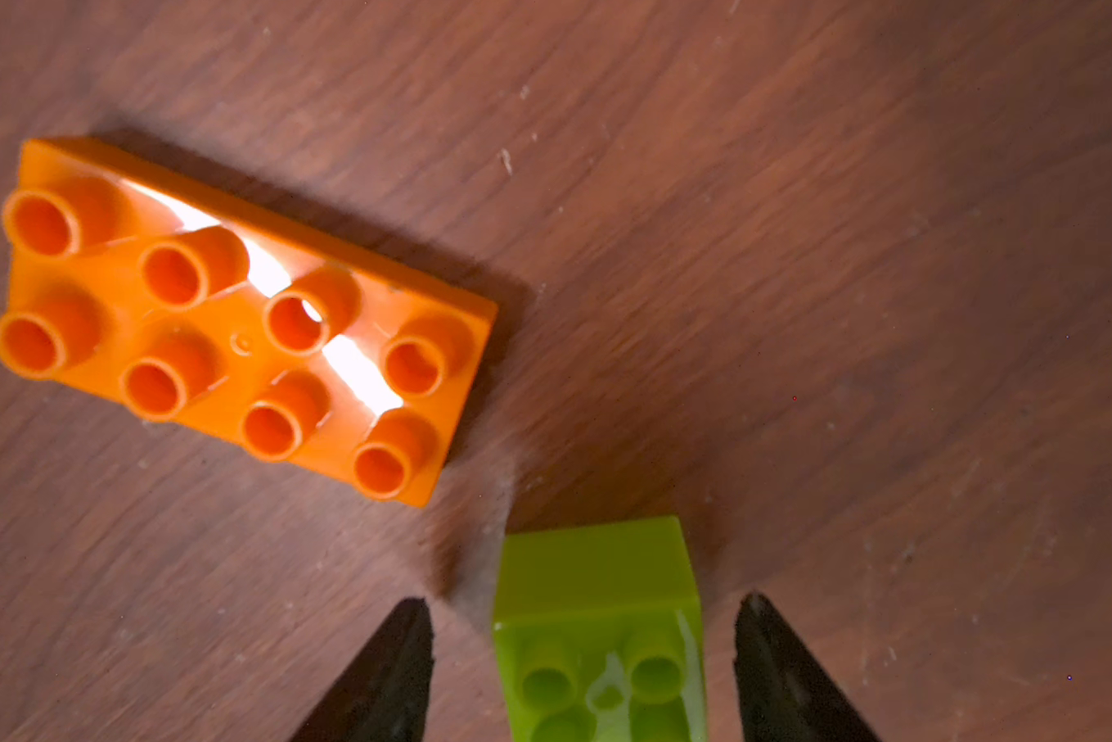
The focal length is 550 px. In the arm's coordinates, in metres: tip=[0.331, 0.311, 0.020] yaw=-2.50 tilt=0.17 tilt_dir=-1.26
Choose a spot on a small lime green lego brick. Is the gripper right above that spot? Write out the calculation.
Small lime green lego brick: at (598, 653)
Spot straight below the gripper: (590, 631)
Gap right in the picture ≈ 0.001 m
Gap up in the picture ≈ 0.004 m
Picture right, in the arm's axes = (cos(yaw), sin(yaw)) = (cos(-2.50), sin(-2.50)) = (-0.801, -0.598)
Picture up, in the arm's axes = (-sin(yaw), cos(yaw)) = (0.598, -0.801)
Move = gap right × picture right + gap up × picture up = 0.001 × (-0.801, -0.598) + 0.004 × (0.598, -0.801) = (0.002, -0.004) m
Target = tip + move = (0.331, 0.311) + (0.002, -0.004) = (0.333, 0.307) m
Length of the move = √(0.002² + (-0.004)²) = 0.004 m
Lined up (within 0.02 m)? 0.004 < 0.02, so yes
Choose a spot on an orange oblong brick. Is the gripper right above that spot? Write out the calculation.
Orange oblong brick: at (236, 319)
Spot straight below the gripper: (590, 631)
Gap right in the picture ≈ -0.052 m
Gap up in the picture ≈ 0.052 m
Picture right, in the arm's axes = (cos(yaw), sin(yaw)) = (cos(-2.50), sin(-2.50)) = (-0.801, -0.598)
Picture up, in the arm's axes = (-sin(yaw), cos(yaw)) = (0.598, -0.801)
Move = gap right × picture right + gap up × picture up = -0.052 × (-0.801, -0.598) + 0.052 × (0.598, -0.801) = (0.073, -0.011) m
Target = tip + move = (0.331, 0.311) + (0.073, -0.011) = (0.404, 0.300) m
Length of the move = √(0.073² + (-0.011)²) = 0.074 m
Lined up (within 0.02 m)? 0.074 ≥ 0.02, so no
